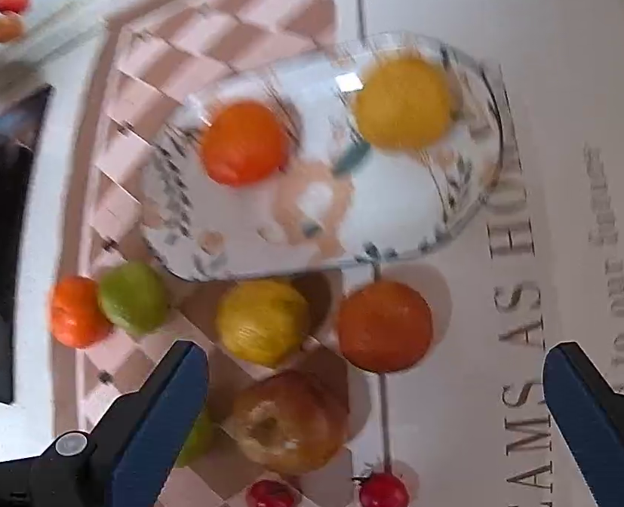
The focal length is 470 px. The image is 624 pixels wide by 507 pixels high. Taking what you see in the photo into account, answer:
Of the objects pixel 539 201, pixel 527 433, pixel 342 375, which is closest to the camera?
pixel 527 433

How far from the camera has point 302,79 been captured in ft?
1.10

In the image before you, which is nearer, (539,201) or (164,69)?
(539,201)

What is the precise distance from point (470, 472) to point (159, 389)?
227 millimetres

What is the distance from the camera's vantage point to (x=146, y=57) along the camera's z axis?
45.2 centimetres

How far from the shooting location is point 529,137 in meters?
0.28

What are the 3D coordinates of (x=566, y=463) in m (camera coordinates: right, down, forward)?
(0.147, 0.130, 0.229)

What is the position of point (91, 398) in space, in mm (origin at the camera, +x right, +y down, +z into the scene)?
(-208, 136, 386)

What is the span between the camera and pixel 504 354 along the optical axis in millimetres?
259

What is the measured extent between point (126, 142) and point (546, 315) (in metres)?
0.40

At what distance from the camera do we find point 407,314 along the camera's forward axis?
245mm

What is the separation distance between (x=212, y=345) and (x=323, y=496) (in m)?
0.14

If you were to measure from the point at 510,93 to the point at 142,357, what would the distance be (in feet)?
1.16

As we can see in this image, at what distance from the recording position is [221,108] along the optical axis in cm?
31.1

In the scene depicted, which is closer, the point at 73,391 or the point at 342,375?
the point at 342,375

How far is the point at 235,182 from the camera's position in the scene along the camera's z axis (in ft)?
1.03

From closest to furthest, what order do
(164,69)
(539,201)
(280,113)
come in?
(539,201) < (280,113) < (164,69)

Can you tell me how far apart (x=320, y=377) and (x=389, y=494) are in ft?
0.30

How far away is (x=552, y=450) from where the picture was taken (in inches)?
9.23

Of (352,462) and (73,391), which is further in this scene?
(73,391)

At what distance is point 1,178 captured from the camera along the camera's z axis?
528 mm

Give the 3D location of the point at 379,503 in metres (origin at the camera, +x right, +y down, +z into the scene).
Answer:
(0.036, 0.150, 0.248)

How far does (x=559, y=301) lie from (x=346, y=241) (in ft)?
0.46
